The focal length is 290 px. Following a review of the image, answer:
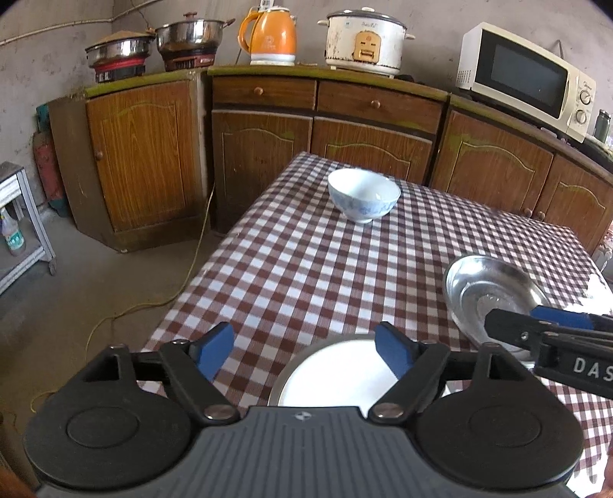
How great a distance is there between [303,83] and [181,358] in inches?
33.53

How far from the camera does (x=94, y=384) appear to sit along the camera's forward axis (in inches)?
2.36

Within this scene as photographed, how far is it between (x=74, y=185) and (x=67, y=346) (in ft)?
2.234

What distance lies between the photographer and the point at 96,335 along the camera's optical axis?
723 mm

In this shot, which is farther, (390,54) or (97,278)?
(97,278)

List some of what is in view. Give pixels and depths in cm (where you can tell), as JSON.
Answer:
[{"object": "white bowl", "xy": [364, 193]}, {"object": "white plate", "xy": [333, 375], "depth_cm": 23.0}, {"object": "orange kettle", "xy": [270, 34], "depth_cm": 73.5}, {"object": "yellow cable", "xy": [194, 260]}, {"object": "rice cooker", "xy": [365, 38], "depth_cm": 66.5}, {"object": "checked table", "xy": [299, 268], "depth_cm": 38.6}]

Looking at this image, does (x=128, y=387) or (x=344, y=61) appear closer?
(x=128, y=387)

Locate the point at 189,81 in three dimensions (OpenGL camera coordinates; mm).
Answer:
(-381, 590, -746)

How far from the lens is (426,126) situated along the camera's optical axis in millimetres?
701

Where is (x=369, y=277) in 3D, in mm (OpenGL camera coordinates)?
(90, -24, -390)

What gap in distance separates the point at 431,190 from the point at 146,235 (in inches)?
40.47

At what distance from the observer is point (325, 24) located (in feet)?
2.392

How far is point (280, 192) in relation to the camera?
0.531 m

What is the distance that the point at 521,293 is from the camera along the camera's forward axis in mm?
364

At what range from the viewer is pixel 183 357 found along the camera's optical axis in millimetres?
86

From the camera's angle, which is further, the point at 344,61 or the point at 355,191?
the point at 344,61

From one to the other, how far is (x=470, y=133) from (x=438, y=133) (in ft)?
0.325

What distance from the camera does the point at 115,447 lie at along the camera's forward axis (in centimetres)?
4.1
